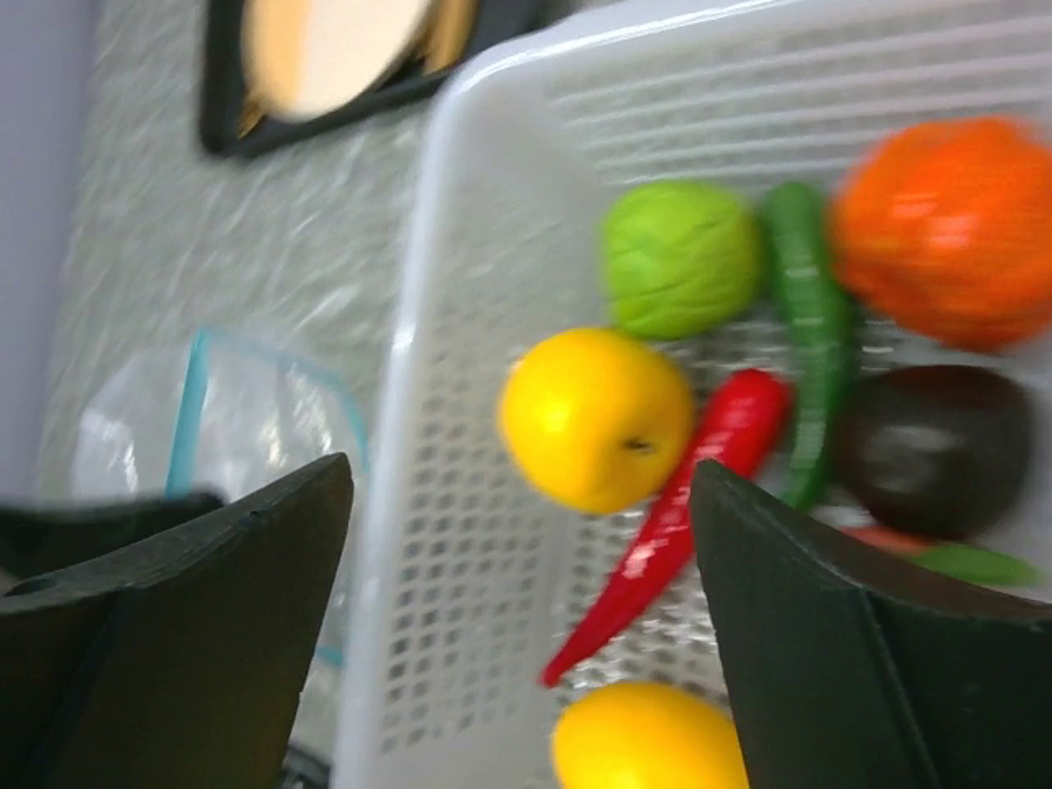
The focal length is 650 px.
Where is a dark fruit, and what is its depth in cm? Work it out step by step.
Location: (932, 442)
Edge pixels: (932, 367), (932, 536)
Size in pixels = 536 - 367 = 169 px
Physical size ≈ 5.5 cm
Distance from the camera = focal length · physical size / size in pixels = 650 · 5.5 / 169 = 21.2 cm
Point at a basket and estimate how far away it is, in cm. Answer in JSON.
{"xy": [753, 94], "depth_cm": 23.6}
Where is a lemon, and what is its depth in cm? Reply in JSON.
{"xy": [633, 735], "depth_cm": 24.4}
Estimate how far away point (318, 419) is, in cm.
45.3
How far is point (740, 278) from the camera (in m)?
0.26
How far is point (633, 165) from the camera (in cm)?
29.4
